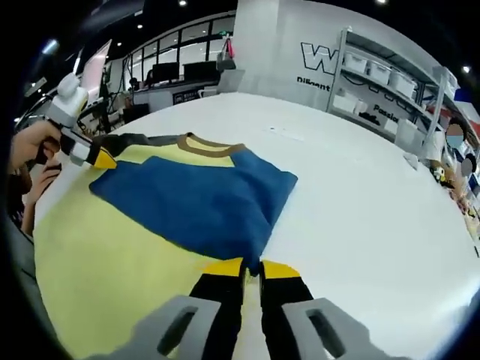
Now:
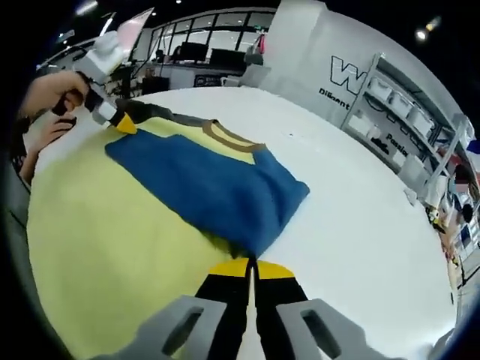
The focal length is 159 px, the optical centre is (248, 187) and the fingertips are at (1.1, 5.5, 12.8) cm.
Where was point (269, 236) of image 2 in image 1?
[261, 236]
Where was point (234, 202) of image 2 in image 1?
[217, 211]
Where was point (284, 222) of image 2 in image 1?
[274, 217]
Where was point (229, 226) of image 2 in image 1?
[217, 237]
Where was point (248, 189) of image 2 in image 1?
[230, 193]
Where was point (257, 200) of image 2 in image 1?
[241, 202]
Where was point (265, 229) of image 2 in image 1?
[255, 229]
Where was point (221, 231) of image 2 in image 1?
[209, 244]
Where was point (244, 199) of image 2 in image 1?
[227, 205]
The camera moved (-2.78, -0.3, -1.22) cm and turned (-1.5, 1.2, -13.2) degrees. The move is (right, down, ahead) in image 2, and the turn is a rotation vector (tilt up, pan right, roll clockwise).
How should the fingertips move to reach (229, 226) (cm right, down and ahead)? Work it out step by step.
In image 1: (217, 237)
Lens distortion: too large to triangulate
Depth ≈ 14.9 cm
Right of the camera = (x - centre x) · depth / focal length = (229 - 248) · 14.9 / 159 = -1.8 cm
Down from the camera = (y - centre y) · depth / focal length = (226 - 187) · 14.9 / 159 = 3.7 cm
Offset = (right, down, depth) - fingertips = (-1.8, 3.7, 14.9) - (1.1, 5.5, 12.8) = (-2.9, -1.8, 2.1) cm
Between the fingers? no
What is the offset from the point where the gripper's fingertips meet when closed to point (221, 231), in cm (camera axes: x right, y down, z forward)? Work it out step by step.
In image 1: (209, 244)
Lens distortion: too large to triangulate
Depth ≈ 14.5 cm
Right of the camera ≈ -2.6 cm
Down from the camera ≈ 4.1 cm
Offset = (right, down, depth) - fingertips = (-2.6, 4.1, 14.5) - (1.1, 5.5, 12.8) = (-3.7, -1.4, 1.7) cm
Between the fingers? no
